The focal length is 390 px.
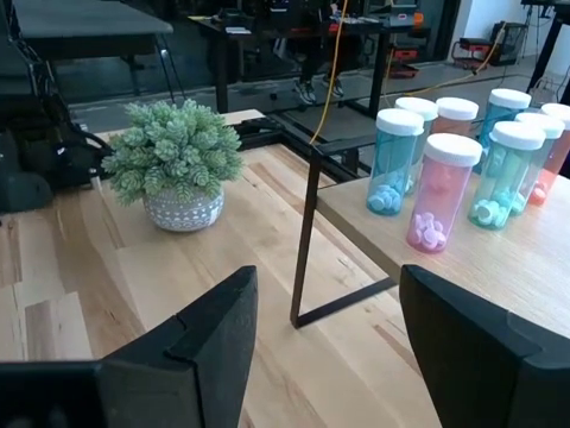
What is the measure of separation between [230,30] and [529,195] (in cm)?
227.5

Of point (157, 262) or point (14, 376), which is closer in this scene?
point (14, 376)

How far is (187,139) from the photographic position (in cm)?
40.4

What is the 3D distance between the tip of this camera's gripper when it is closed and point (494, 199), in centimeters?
16.9

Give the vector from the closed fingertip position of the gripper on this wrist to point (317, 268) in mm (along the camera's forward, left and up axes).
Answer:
(312, -21, -40)

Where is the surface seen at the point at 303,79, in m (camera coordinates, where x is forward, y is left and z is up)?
(3.051, -0.149, 1.068)

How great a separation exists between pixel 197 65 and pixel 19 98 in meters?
3.322

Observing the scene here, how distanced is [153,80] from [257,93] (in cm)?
92.7

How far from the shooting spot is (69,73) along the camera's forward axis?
3.222 m

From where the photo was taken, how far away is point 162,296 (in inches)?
14.88

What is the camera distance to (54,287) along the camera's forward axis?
1.256 ft

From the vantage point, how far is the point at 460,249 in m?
0.218

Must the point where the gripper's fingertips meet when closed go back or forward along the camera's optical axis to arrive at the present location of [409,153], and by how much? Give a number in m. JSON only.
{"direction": "forward", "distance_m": 0.124}

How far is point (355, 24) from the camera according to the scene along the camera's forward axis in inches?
97.28

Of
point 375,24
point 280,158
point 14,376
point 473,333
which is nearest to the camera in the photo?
point 14,376

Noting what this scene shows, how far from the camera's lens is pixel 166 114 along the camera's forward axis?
1.383 feet

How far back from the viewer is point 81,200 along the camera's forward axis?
517 mm

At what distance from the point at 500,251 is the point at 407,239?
0.055 metres

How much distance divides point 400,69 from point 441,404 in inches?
177.57

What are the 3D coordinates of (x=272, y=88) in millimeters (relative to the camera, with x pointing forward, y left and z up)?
(3590, 112, 1164)

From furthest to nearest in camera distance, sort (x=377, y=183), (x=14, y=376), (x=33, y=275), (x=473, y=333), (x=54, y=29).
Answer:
(x=54, y=29) > (x=33, y=275) > (x=377, y=183) > (x=473, y=333) > (x=14, y=376)

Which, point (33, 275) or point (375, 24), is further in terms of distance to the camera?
point (375, 24)

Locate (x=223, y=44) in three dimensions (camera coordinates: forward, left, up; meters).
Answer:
(2.377, 0.373, 1.039)

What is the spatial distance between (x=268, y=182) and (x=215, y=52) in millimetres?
2158

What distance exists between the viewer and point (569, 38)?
126.42 inches

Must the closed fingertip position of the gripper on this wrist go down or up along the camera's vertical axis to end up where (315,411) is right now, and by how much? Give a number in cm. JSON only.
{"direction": "down", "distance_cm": 12.8}

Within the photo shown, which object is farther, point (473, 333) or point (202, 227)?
point (202, 227)
